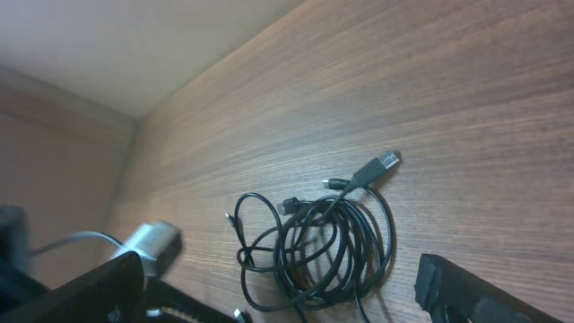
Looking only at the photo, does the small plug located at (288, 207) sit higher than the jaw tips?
Yep.
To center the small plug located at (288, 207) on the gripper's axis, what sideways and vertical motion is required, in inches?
Move the gripper 0.1 inches right and 4.0 inches down.
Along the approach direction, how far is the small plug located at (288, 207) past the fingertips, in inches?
The small plug located at (288, 207): 7.4 inches.
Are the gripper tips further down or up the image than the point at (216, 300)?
In the image, the gripper tips appear further up.
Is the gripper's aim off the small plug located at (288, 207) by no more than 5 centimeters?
nope
